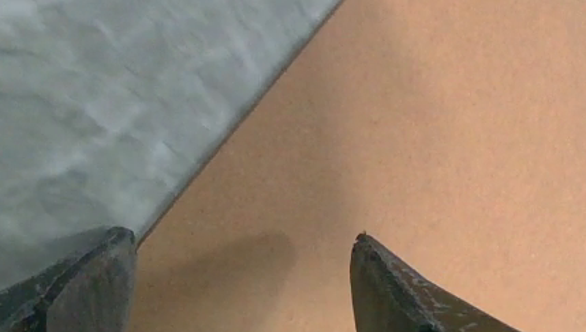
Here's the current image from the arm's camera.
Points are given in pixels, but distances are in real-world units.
Input: What is the Euclidean distance between the point at column 28, row 150 and the point at column 344, row 85?
Output: 3.4 in
Input: If I'm looking through this camera, how far away is the point at column 344, row 85?
Output: 6.7 in
Input: Tell me the distance between the camera and the point at column 534, row 193.
Output: 8.9 in
Input: what is distance between the point at column 164, row 328 and the point at column 478, row 15
Output: 5.3 in
